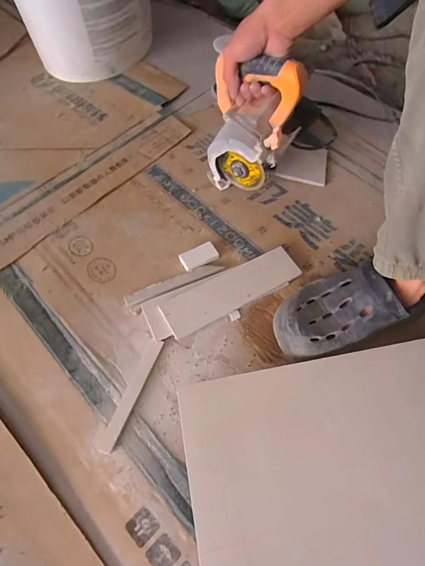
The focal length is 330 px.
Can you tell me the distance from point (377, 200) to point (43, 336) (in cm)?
65.9

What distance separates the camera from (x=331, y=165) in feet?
2.301

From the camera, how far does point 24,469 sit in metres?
0.419

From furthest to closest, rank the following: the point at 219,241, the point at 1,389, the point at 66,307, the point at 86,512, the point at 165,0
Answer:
1. the point at 165,0
2. the point at 219,241
3. the point at 66,307
4. the point at 1,389
5. the point at 86,512

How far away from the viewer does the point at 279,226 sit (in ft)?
2.038

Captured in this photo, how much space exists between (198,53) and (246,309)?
2.538 ft

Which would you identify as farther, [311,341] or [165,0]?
[165,0]

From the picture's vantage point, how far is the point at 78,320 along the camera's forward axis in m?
0.524

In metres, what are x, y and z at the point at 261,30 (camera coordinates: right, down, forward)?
(0.069, -0.343, 0.459)

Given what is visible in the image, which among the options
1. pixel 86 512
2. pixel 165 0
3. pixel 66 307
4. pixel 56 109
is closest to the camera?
pixel 86 512

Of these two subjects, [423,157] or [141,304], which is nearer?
[423,157]

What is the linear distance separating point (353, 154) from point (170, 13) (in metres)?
0.735

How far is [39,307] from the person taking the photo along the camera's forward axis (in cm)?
53.3

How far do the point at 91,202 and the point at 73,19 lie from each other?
15.93 inches

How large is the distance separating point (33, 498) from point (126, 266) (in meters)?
0.341

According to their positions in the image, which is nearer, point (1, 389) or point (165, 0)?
point (1, 389)

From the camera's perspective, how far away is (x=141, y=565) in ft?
1.242

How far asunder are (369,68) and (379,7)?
2.051ft

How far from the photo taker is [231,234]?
1.998ft

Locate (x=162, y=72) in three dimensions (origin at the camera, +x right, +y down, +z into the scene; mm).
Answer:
(-122, -519, 846)

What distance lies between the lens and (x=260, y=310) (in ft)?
1.776

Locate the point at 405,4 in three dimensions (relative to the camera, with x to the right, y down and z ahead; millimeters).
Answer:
(239, -343, 406)

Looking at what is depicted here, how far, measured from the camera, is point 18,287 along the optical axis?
1.795 ft
